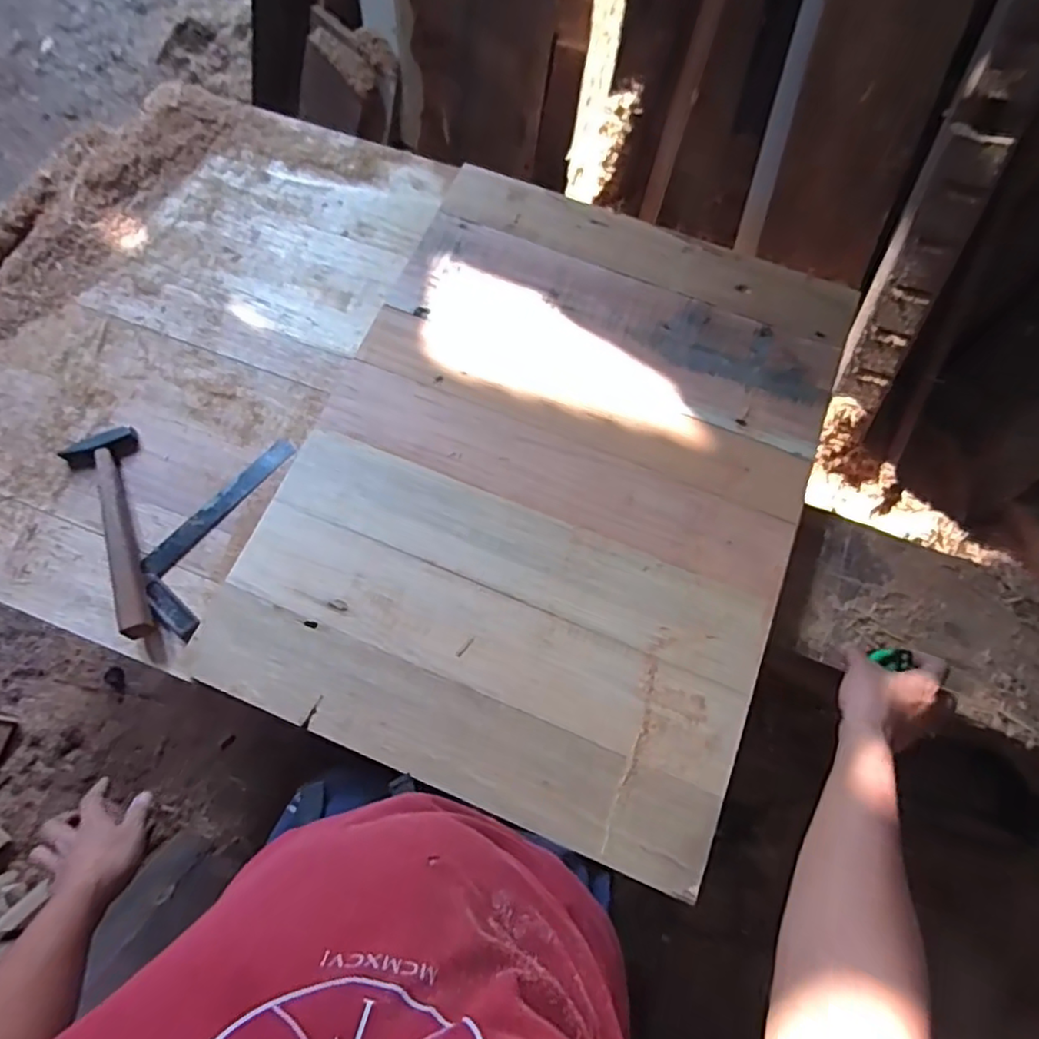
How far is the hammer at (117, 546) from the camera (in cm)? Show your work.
Edge pixels: (90, 435), (156, 629)
Physical size parallel to the image plane ≈ 25.0 cm
Size in pixels = √((156 - 90)² + (629 - 435)²) = 205 px
Focal length ≈ 610 px
Distance from the camera = focal length × physical size / size in pixels = 610 × 25.0 / 205 = 74.4 cm
